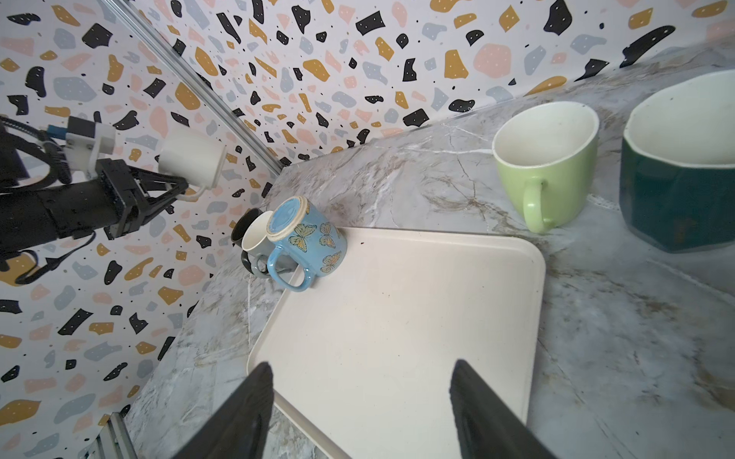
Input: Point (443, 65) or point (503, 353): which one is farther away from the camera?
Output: Point (443, 65)
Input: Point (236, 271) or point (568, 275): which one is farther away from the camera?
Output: Point (236, 271)
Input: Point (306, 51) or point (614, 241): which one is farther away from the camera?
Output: Point (306, 51)
